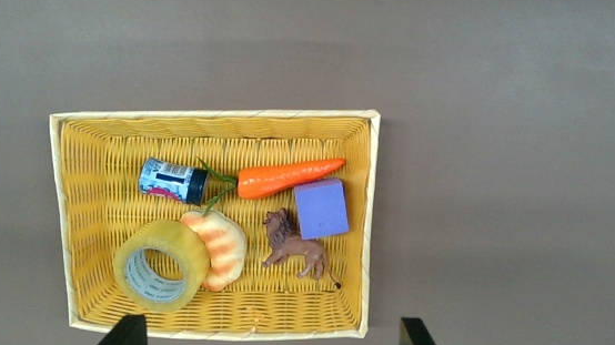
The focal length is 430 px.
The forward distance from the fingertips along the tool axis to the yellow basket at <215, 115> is 0.353m.
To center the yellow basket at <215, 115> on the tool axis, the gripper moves 0.091m to the left and 0.085m up.
